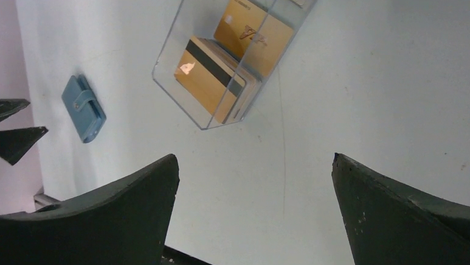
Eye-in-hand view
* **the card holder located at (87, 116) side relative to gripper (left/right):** left
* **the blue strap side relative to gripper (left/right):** left
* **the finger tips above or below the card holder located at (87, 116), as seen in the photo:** below
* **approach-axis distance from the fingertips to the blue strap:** 24.6 centimetres
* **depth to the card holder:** 45.2 centimetres
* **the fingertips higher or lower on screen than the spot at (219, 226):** higher
